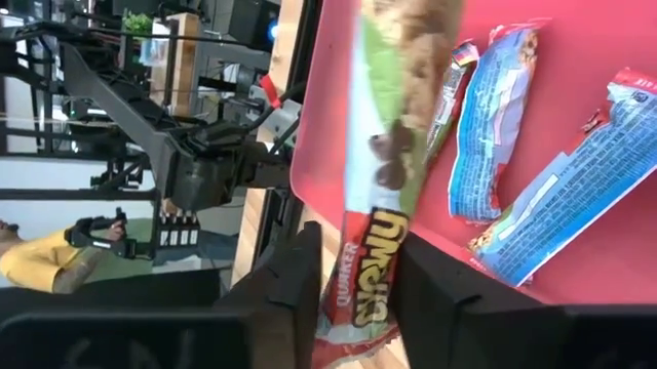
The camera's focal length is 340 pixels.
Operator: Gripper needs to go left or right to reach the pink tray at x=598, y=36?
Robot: right
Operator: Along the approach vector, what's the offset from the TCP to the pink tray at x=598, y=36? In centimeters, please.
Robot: 8.8
